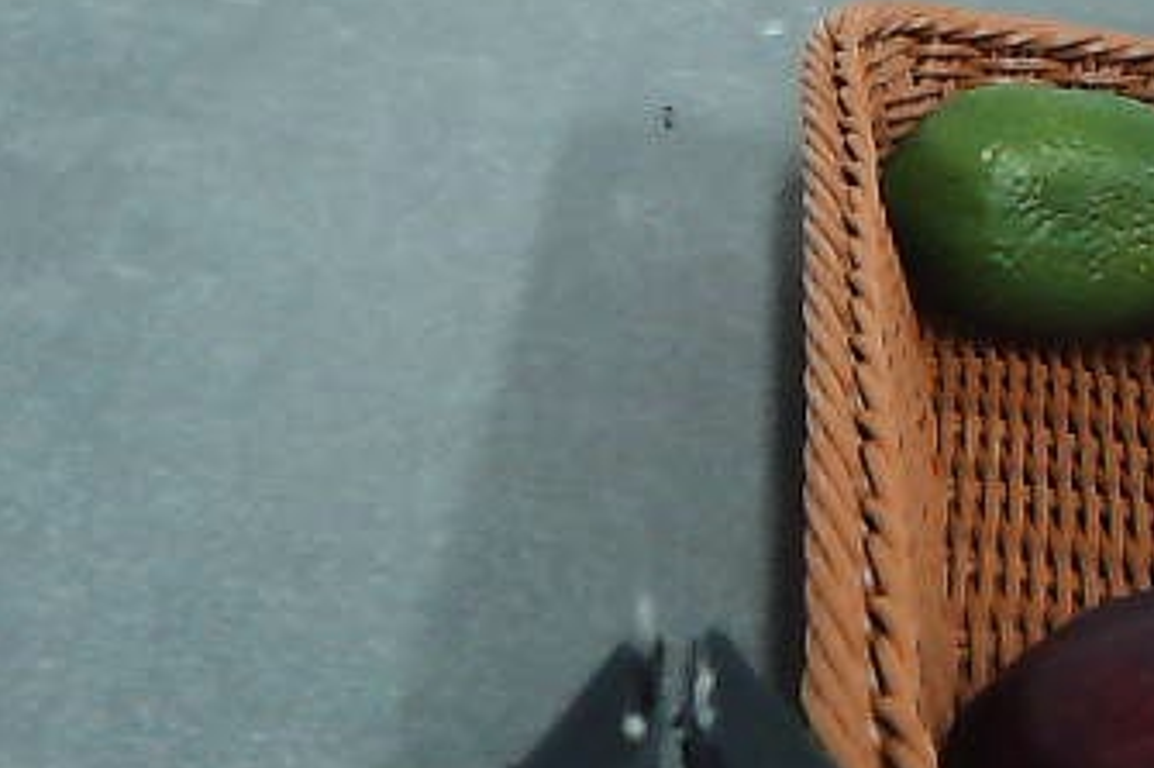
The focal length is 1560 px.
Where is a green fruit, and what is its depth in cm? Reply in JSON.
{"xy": [1052, 208], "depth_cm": 34.0}
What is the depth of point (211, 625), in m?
0.276
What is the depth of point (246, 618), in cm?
27.8
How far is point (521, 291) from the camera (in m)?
0.381
